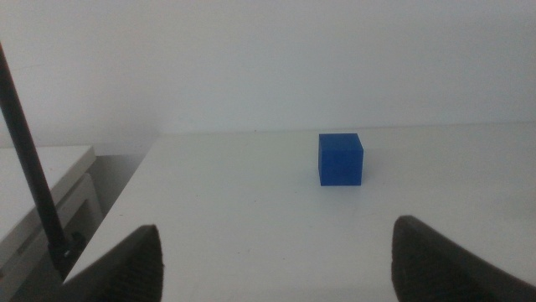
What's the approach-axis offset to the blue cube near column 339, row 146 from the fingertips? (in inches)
13.3

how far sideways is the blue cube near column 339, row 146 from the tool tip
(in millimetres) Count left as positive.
-85

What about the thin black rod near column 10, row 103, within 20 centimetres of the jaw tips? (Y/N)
N

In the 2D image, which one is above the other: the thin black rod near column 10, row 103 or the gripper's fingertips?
the thin black rod near column 10, row 103

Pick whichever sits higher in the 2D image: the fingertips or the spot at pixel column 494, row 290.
the fingertips

